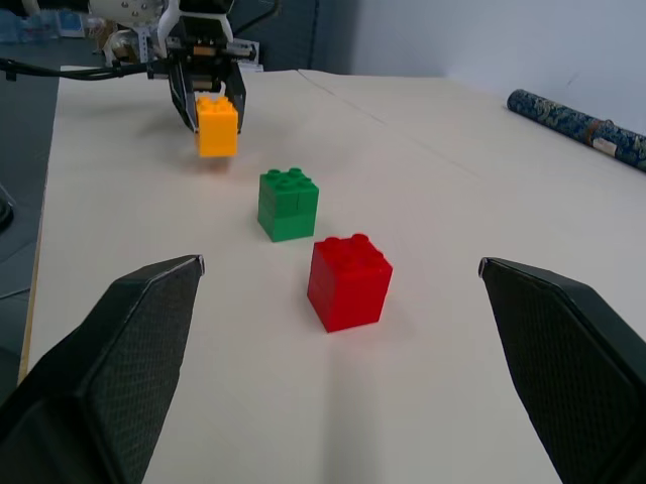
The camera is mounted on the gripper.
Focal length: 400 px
What depth does the camera see the spot at column 132, row 152 at?

359 mm

Let me know the depth of the spot at column 110, row 295.

68 mm

What depth would a depth sensor at the camera report for the spot at column 377, row 361?

191 mm

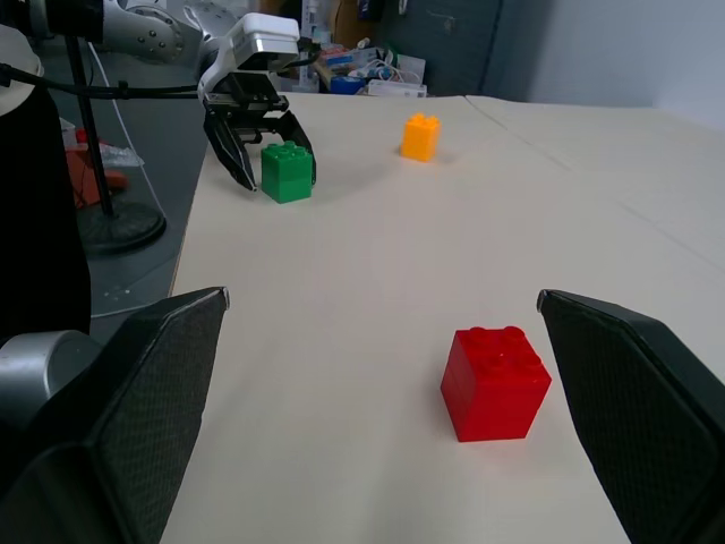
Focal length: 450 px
What depth does the camera see the spot at column 436, row 404 at?

205 mm

Let me know the depth of the spot at column 178, row 469.

73 mm

What depth would a depth sensor at the camera report for the spot at column 514, row 367?

176 mm

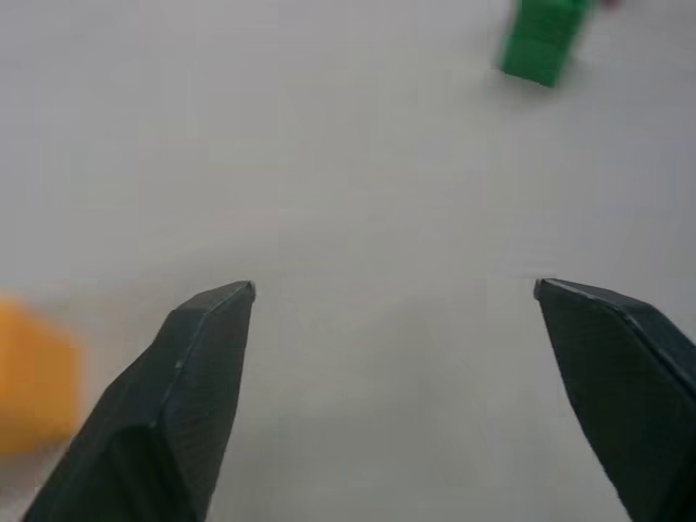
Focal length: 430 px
What depth does the camera see the spot at column 559, row 344 at?

90 mm

Let me know the depth of the spot at column 63, row 353.

134 mm

What depth would a depth sensor at the camera report for the spot at column 179, row 369?

62 mm

